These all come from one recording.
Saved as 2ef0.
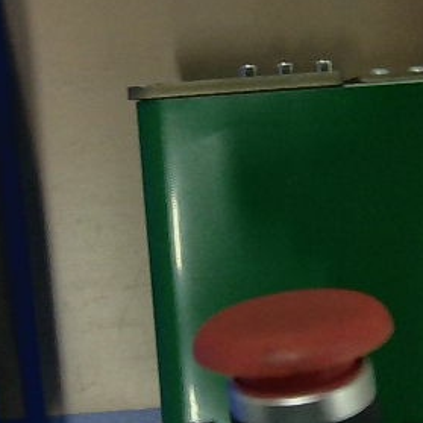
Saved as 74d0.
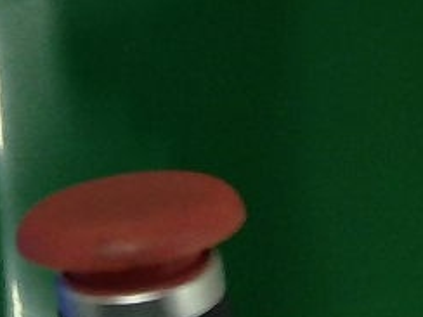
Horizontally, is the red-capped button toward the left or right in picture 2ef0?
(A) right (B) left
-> (A)
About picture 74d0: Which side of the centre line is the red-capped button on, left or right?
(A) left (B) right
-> (A)
